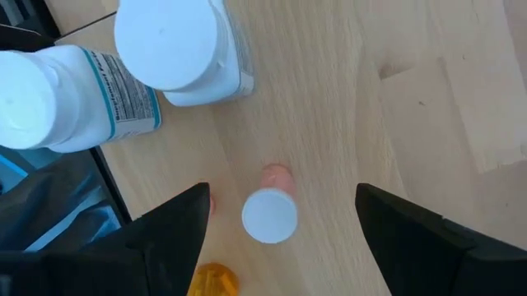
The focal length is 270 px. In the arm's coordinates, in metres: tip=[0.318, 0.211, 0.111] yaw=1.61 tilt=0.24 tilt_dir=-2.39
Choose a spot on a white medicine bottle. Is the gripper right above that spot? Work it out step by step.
White medicine bottle: at (77, 105)
Spot straight below the gripper: (295, 154)
Error right in the image ≈ -0.091 m
Error up in the image ≈ 0.035 m
Image right, in the arm's axes = (cos(yaw), sin(yaw)) = (cos(1.61), sin(1.61)) = (-0.039, 0.999)
Image up, in the arm's axes = (-sin(yaw), cos(yaw)) = (-0.999, -0.039)
Move = error right × image right + error up × image up = -0.091 × (-0.039, 0.999) + 0.035 × (-0.999, -0.039) = (-0.031, -0.092) m
Target = tip + move = (0.318, 0.211) + (-0.031, -0.092) = (0.287, 0.119) m
Length of the move = √((-0.031)² + (-0.092)²) = 0.097 m
Lined up (within 0.02 m)? 0.097 ≥ 0.02, so no
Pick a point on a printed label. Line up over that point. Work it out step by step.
Printed label: at (130, 98)
Spot straight below the gripper: (295, 154)
Error right in the image ≈ -0.093 m
Error up in the image ≈ 0.038 m
Image right, in the arm's axes = (cos(yaw), sin(yaw)) = (cos(1.61), sin(1.61)) = (-0.039, 0.999)
Image up, in the arm's axes = (-sin(yaw), cos(yaw)) = (-0.999, -0.039)
Move = error right × image right + error up × image up = -0.093 × (-0.039, 0.999) + 0.038 × (-0.999, -0.039) = (-0.034, -0.094) m
Target = tip + move = (0.318, 0.211) + (-0.034, -0.094) = (0.284, 0.117) m
Length of the move = √((-0.034)² + (-0.094)²) = 0.100 m
Already lined up (within 0.02 m)? 0.100 ≥ 0.02, so no
